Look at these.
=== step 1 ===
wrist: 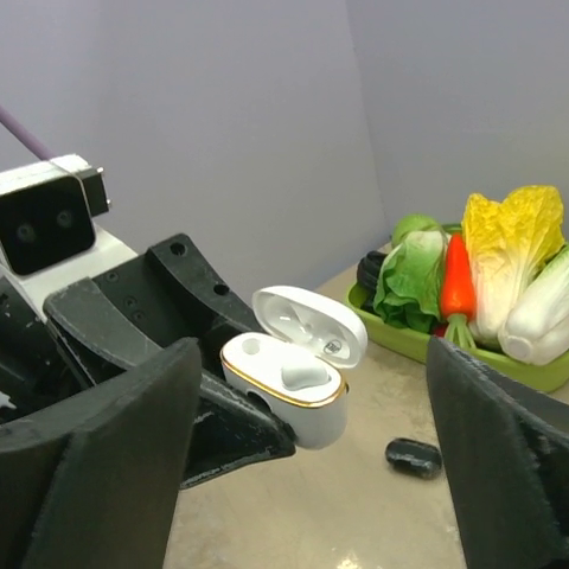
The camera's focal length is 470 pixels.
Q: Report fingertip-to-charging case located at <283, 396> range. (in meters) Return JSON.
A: {"value_m": 0.021}
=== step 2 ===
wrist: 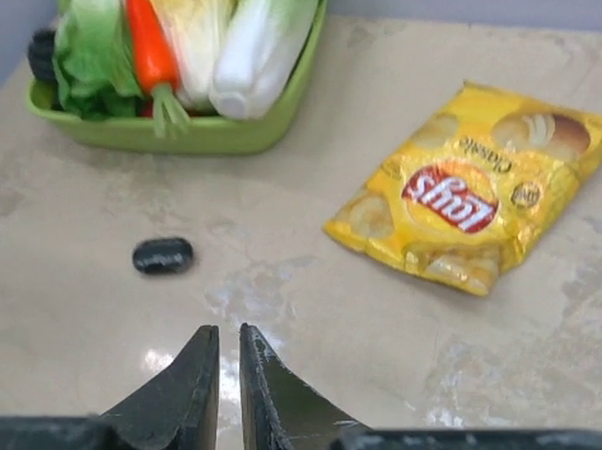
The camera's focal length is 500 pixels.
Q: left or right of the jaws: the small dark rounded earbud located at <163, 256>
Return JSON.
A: {"value": "left"}
